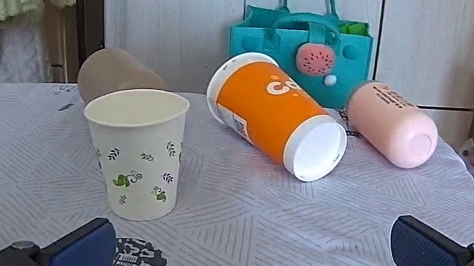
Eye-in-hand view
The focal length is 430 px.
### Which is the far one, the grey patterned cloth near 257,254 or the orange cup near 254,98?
The orange cup.

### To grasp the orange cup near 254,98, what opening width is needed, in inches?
2.7 inches.

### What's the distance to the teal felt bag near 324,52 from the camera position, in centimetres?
84.6 centimetres.

